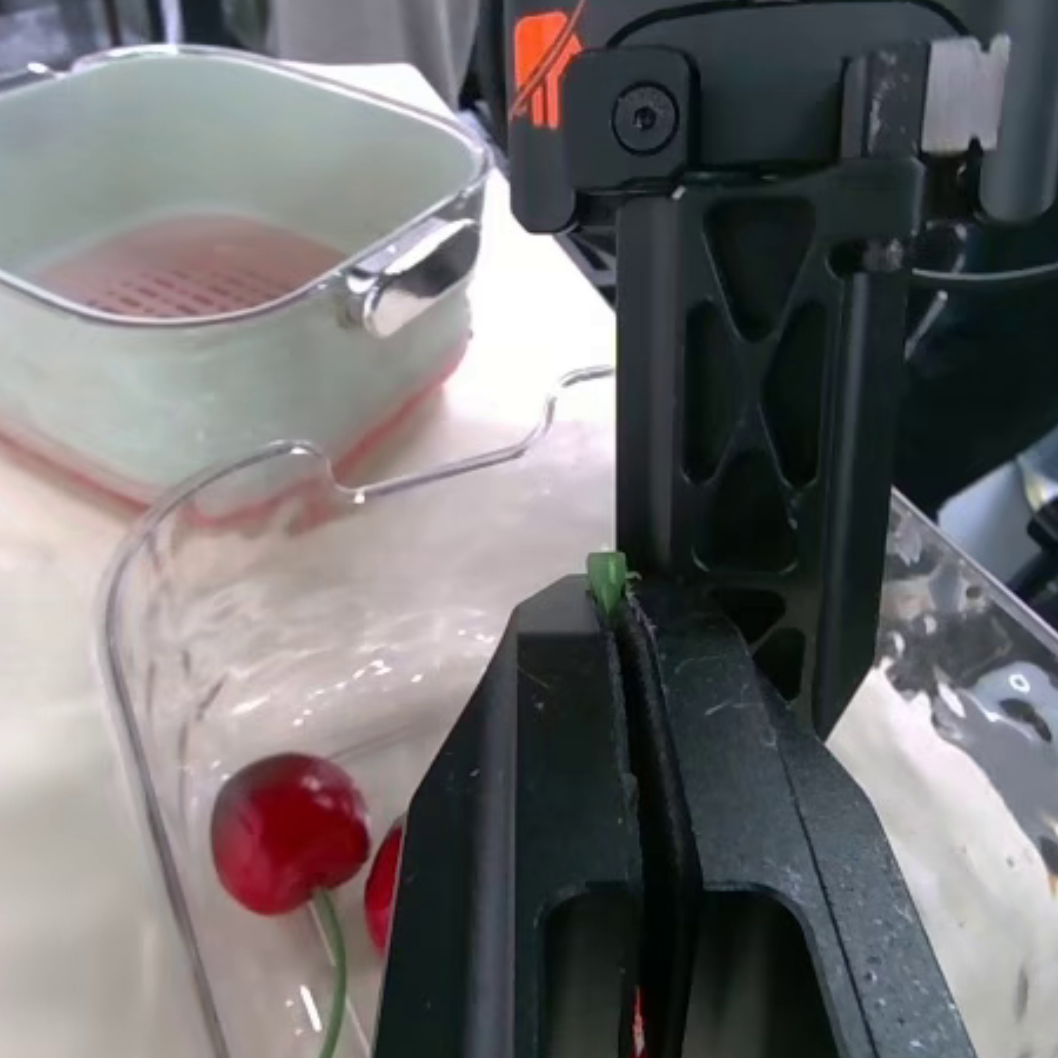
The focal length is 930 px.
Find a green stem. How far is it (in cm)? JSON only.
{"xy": [323, 908], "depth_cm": 17.6}
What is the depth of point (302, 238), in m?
0.347
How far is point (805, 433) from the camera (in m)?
0.097
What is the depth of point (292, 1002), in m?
0.170
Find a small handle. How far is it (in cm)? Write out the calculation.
Location: (398, 280)
Edges: (395, 241), (432, 301)
Apparent size = √((432 − 395)² + (301 − 241)²) = 70 px
Physical size ≈ 1.9 cm
Depth = focal length × physical size ÷ apparent size = 930 × 1.9 ÷ 70 = 25.2 cm
